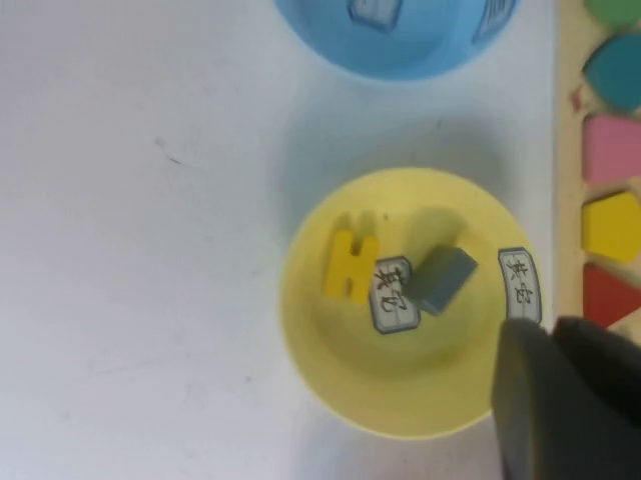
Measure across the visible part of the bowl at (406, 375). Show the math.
True size ≈ 12.6 cm
Opposite edges: (340, 416), (471, 183)
Apparent size = √((471 - 340)² + (416 - 183)²) = 267 px
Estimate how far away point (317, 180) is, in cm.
32.2
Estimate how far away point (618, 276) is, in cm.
33.3
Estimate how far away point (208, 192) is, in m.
0.318
